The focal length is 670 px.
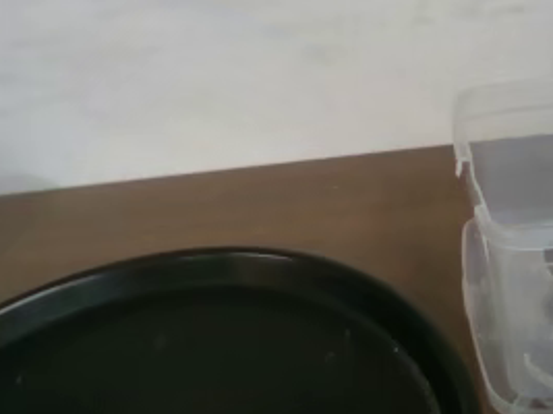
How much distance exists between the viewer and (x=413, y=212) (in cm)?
51.1

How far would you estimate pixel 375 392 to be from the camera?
0.341 m

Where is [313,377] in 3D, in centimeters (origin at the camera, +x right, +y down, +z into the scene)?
(2.1, 9.3, 36.1)

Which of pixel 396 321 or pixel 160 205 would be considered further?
pixel 160 205

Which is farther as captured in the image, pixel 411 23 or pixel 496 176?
pixel 411 23

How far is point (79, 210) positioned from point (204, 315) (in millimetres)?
256

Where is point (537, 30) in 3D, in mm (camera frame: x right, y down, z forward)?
(217, -146, 548)

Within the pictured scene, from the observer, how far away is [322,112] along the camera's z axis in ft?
2.016

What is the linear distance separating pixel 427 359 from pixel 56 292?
0.262 metres

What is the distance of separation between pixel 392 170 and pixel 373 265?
0.147 meters

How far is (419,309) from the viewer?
36.7 centimetres

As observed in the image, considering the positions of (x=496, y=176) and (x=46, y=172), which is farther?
(x=46, y=172)

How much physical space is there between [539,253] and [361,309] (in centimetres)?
15.2

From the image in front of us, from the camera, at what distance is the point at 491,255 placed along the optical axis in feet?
0.893

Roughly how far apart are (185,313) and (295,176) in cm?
21.0

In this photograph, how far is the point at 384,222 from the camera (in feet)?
1.663

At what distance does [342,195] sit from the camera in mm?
559

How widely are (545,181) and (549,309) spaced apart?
189 mm

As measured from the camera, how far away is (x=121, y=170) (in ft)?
2.227

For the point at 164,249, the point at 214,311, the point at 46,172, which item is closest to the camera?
the point at 214,311

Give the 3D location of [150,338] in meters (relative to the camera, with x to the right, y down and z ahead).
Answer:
(-0.079, 0.083, 0.426)

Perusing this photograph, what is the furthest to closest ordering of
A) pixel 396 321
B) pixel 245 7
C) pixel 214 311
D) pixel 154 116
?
pixel 154 116 → pixel 245 7 → pixel 214 311 → pixel 396 321

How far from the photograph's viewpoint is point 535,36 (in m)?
0.550
